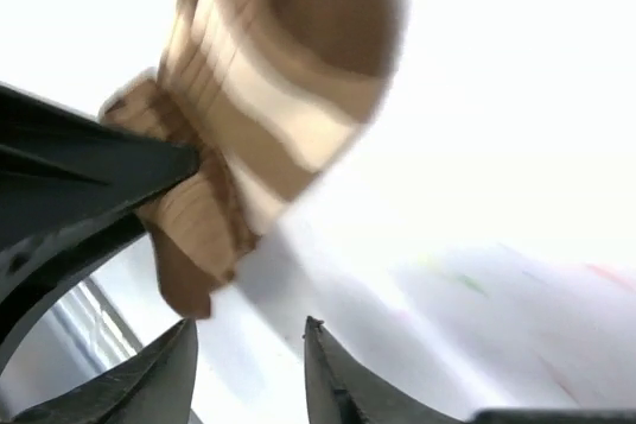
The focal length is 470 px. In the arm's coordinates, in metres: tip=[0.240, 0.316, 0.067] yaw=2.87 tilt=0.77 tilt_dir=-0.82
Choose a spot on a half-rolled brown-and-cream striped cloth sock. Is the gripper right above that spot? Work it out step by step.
Half-rolled brown-and-cream striped cloth sock: pixel (271, 80)
Where the gripper would land: (346, 264)
Gap right in the image ≈ -0.027 m
Gap up in the image ≈ 0.068 m
Image right, in the arm's axes = (cos(yaw), sin(yaw)) = (cos(2.87), sin(2.87)) = (-0.963, 0.268)
Image up, in the arm's axes = (-sin(yaw), cos(yaw)) = (-0.268, -0.963)
Move = gap right × image right + gap up × image up = -0.027 × (-0.963, 0.268) + 0.068 × (-0.268, -0.963) = (0.008, -0.073) m
New position = tip + move = (0.240, 0.316) + (0.008, -0.073) = (0.248, 0.243) m
Distance to move = √(0.008² + (-0.073)²) = 0.073 m
Lined up (within 0.02 m)? 0.073 ≥ 0.02, so no
